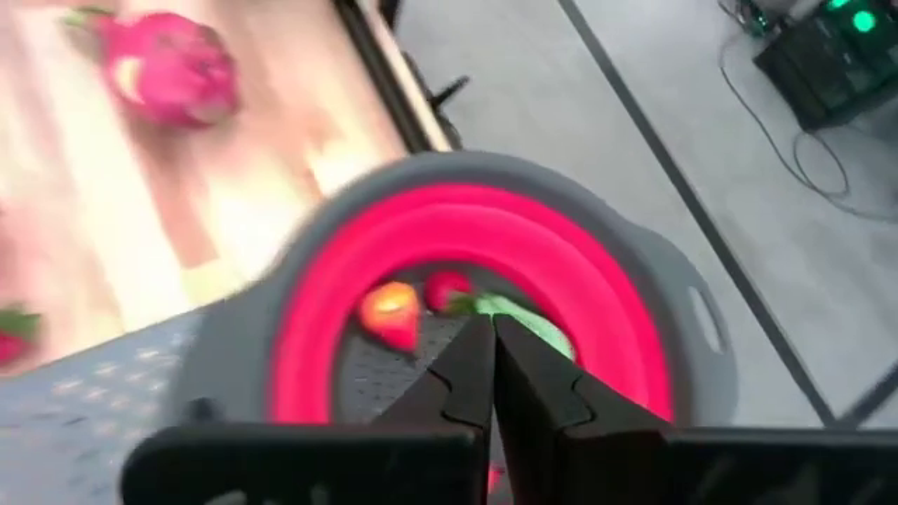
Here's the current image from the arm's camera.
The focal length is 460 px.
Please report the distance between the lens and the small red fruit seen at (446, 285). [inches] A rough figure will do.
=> 10 in.
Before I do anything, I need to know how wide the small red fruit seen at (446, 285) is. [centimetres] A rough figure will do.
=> 3 cm.
